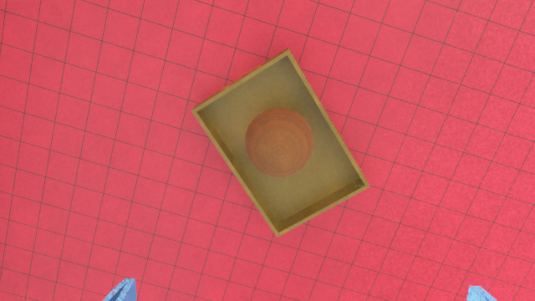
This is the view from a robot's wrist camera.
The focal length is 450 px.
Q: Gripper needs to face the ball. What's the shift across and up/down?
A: left by 0.2 inches, then up by 0.1 inches
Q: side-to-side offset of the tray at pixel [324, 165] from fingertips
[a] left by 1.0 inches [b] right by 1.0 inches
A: b
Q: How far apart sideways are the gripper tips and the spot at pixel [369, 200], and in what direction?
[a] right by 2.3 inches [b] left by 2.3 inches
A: a
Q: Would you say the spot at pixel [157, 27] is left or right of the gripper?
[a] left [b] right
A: a
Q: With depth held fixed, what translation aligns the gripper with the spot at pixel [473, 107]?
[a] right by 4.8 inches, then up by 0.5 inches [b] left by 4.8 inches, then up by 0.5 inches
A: a
